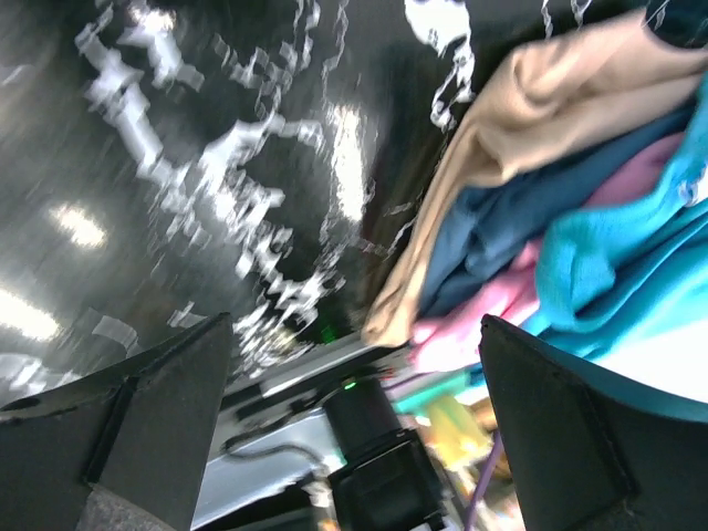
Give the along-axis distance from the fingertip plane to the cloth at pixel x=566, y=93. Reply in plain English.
The along-axis distance from the fingertips to the cloth at pixel x=566, y=93 works out to 9.3 cm.

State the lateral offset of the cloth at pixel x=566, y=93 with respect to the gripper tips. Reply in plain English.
Lining my fingers up with the cloth at pixel x=566, y=93 takes a sideways move of 9.1 cm to the right.

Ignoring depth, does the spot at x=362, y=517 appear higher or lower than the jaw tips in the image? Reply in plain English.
The spot at x=362, y=517 is lower in the image.

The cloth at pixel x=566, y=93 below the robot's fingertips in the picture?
No.

